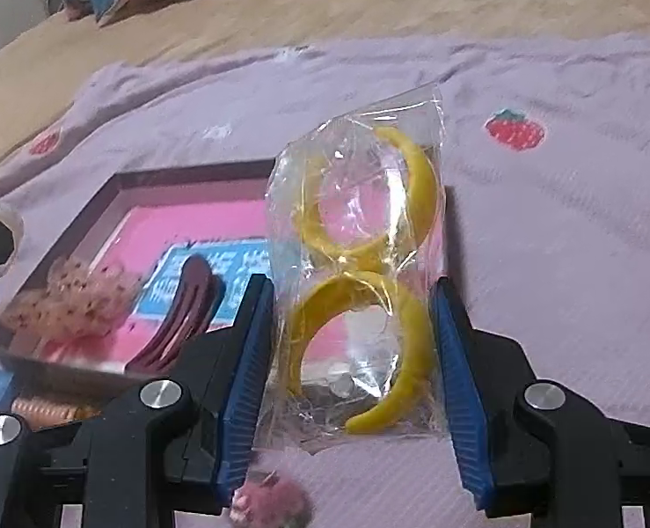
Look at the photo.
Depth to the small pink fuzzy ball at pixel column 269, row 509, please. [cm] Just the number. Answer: 23.4
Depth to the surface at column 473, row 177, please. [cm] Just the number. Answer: 42.4
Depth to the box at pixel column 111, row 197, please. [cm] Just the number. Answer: 48.4
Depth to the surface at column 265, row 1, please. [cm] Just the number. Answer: 106.7
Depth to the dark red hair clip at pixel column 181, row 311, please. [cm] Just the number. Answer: 36.4
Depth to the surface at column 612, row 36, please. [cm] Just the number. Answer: 58.5
